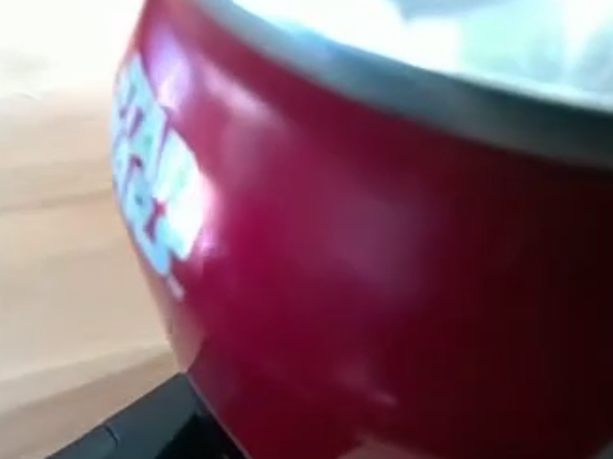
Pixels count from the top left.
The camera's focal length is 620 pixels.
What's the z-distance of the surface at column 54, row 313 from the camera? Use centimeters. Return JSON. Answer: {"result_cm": 18.5}
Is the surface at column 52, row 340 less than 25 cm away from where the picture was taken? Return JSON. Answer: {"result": true}
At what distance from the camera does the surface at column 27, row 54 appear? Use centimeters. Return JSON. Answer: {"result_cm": 27.8}
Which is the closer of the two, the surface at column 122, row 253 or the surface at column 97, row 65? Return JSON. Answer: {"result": "surface at column 122, row 253"}
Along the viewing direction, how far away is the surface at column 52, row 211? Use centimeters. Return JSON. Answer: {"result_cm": 21.3}
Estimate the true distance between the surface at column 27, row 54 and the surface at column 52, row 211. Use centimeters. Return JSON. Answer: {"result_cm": 10.1}
